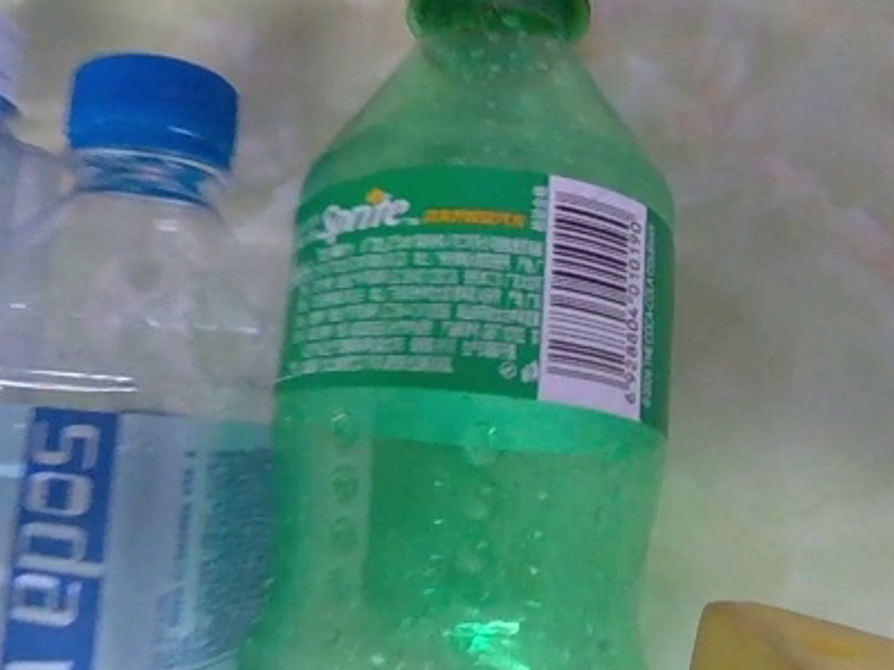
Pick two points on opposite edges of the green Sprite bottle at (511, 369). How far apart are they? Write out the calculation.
Physical span ~ 5.6 cm
Edges: (280, 365), (670, 373)
Span in pixels = sqrt((670 - 280)**2 + (373 - 365)**2) = 390 px
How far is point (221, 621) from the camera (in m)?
0.141
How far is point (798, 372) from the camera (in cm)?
15.4
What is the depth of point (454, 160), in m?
0.121
